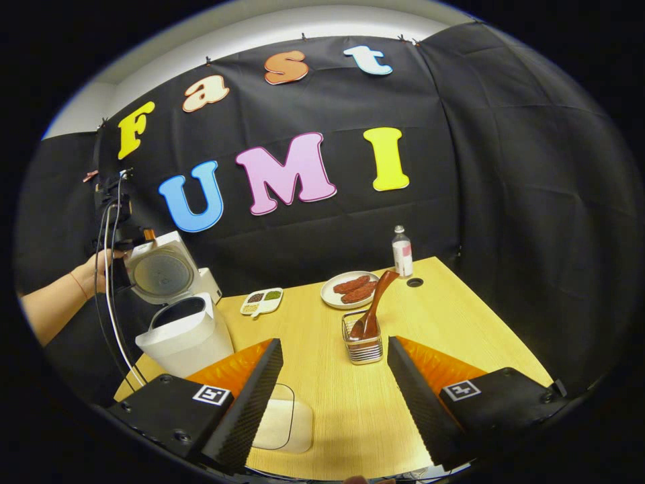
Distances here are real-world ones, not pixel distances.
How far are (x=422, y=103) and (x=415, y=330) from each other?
102.2cm

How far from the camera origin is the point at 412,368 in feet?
0.29

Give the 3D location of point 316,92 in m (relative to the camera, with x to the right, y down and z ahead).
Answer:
(-0.037, -0.706, 0.688)

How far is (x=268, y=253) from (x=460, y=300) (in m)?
0.73

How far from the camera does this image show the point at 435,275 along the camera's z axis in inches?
24.56

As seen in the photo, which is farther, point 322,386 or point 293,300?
point 293,300

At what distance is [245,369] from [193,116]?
42.04 inches

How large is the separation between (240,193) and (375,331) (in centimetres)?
73.2

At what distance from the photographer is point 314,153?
76.8 cm

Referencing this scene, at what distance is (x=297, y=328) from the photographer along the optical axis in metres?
0.56

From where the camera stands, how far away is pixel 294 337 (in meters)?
0.53

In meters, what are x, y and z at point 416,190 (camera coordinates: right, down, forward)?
(0.394, -0.248, 0.823)

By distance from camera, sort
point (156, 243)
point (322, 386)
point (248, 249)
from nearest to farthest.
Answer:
point (322, 386), point (156, 243), point (248, 249)

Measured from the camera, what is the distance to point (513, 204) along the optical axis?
57.9 cm

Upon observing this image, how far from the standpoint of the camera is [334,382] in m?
0.35

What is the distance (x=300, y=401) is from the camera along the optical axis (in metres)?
0.30

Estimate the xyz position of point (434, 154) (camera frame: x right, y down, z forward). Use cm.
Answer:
(48.1, -43.6, 77.8)

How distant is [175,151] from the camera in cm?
70.8

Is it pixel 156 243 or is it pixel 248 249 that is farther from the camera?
pixel 248 249

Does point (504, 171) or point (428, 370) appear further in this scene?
point (504, 171)

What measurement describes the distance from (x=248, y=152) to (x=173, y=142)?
1.320ft

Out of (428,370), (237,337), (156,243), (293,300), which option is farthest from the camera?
(293,300)

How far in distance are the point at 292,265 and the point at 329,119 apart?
706mm
